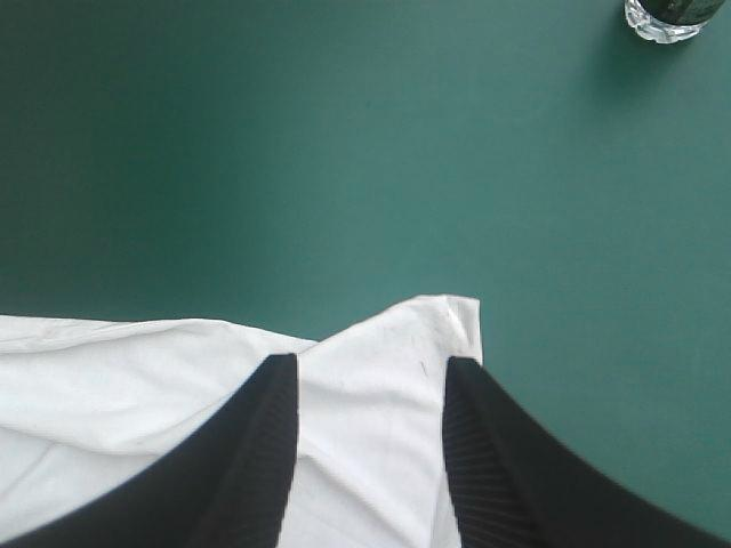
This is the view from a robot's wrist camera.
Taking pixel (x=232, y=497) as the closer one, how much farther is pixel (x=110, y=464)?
approx. 0.285 meters
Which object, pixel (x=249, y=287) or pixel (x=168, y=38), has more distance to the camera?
pixel (x=168, y=38)
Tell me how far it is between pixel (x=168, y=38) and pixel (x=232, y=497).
approx. 0.443 meters
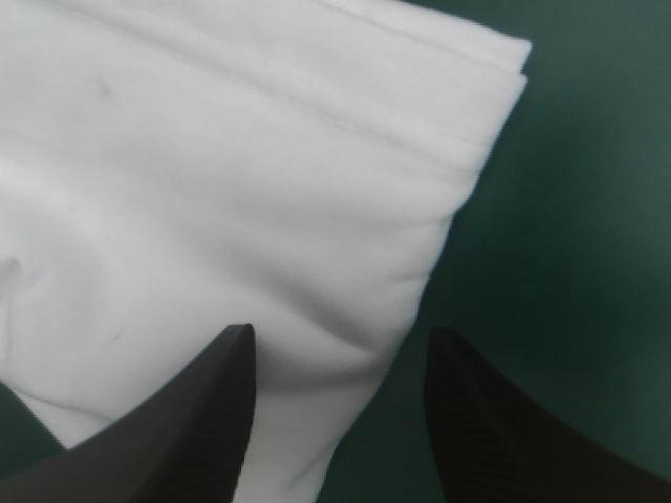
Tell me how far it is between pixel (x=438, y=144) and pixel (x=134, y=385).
approx. 0.103 meters
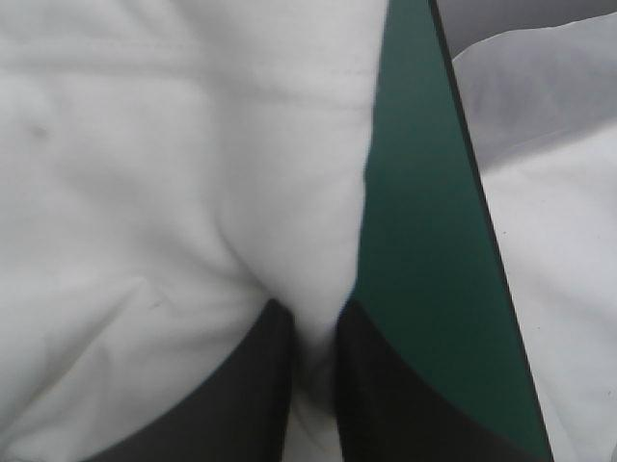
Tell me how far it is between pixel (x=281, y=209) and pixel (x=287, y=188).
approx. 0.006 meters
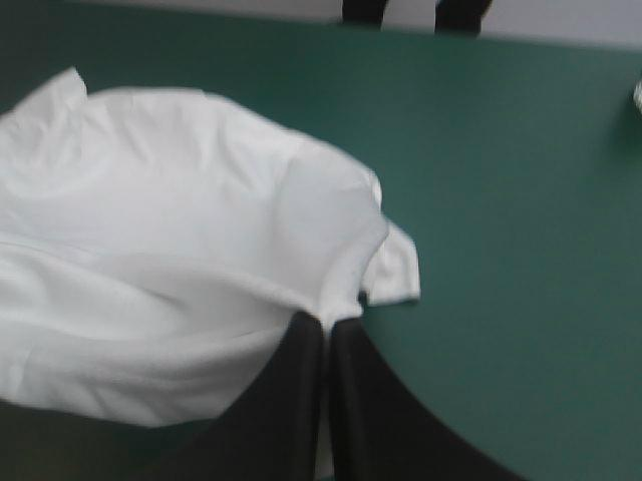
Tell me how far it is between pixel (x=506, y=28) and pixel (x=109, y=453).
approx. 1.755 meters
